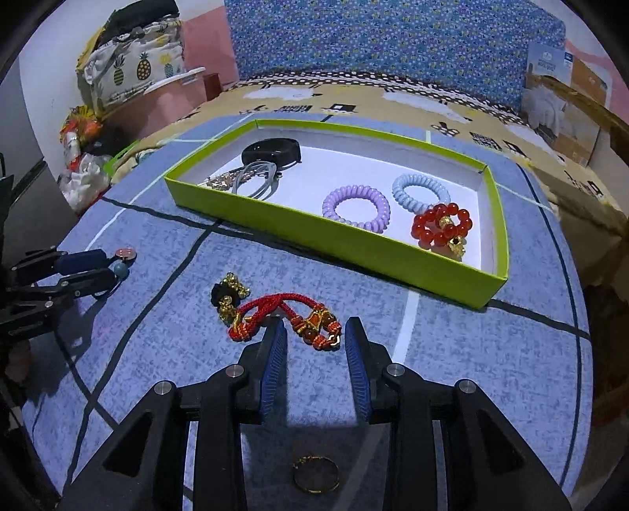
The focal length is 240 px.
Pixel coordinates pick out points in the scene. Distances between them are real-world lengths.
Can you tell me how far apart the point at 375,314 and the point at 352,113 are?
0.602 metres

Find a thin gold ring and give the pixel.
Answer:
[315, 478]

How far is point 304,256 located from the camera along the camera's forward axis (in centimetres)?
15.7

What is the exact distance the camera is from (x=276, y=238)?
16.7 cm

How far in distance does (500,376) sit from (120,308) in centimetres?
25.7

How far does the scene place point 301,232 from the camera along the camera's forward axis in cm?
14.9

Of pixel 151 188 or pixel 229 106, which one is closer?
pixel 151 188

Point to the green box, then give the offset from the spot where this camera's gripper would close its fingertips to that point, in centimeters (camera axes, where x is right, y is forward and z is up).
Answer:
(397, 267), offset (4.7, 0.3, 3.4)

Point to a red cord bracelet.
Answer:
(269, 304)

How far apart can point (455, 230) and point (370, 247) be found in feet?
0.198

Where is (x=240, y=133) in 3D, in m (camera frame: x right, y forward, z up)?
(-0.088, 0.256, 0.158)

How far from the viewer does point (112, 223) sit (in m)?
0.206

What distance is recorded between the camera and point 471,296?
0.387 ft

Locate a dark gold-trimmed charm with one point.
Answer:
(228,295)

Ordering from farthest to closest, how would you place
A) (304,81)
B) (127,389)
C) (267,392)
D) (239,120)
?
(304,81) → (239,120) → (127,389) → (267,392)

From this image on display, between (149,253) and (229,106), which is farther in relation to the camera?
(229,106)

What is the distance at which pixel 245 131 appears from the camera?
0.260 meters

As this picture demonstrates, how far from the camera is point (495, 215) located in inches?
5.62

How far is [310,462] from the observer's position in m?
0.082

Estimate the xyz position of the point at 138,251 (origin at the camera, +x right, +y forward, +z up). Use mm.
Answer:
(-154, 173, 11)

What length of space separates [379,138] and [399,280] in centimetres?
16.2
